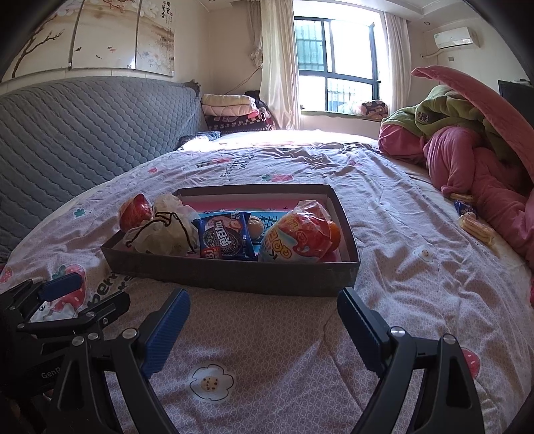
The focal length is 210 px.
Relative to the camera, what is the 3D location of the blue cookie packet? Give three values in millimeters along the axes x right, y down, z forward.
(-39, 2, 203)
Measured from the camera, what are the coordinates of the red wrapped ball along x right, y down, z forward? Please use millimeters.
(-165, -29, 223)
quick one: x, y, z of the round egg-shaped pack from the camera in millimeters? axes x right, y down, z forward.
(27, 2, 159)
